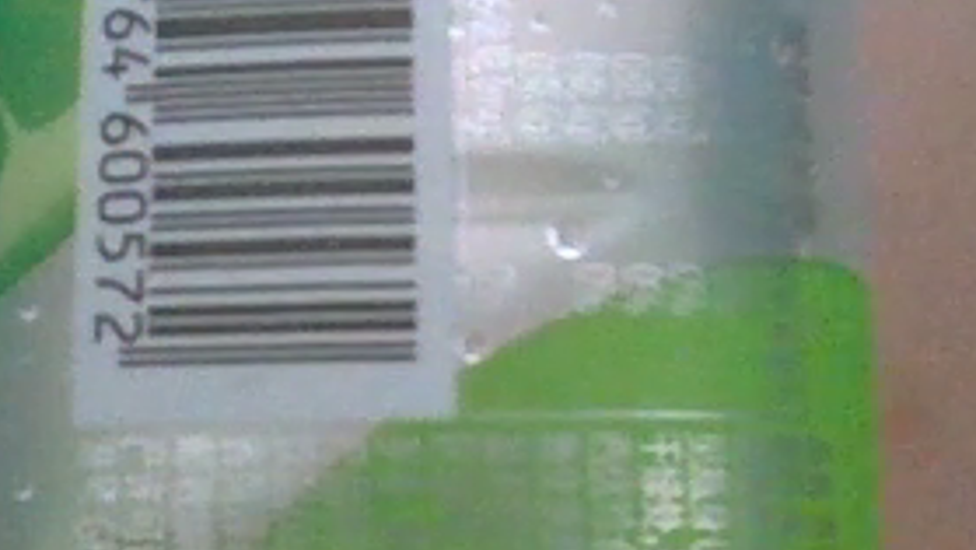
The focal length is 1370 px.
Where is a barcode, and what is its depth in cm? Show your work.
Position in the image: (278, 92)
Edges: (96, 108), (425, 108)
Span in pixels = 425 - 96 = 329 px
Physical span ≈ 1.5 cm
Depth = focal length * physical span / span in pixels = 1370 * 1.5 / 329 = 6.2 cm
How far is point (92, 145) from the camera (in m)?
0.061
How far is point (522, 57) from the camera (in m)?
0.060
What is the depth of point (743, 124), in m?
0.061
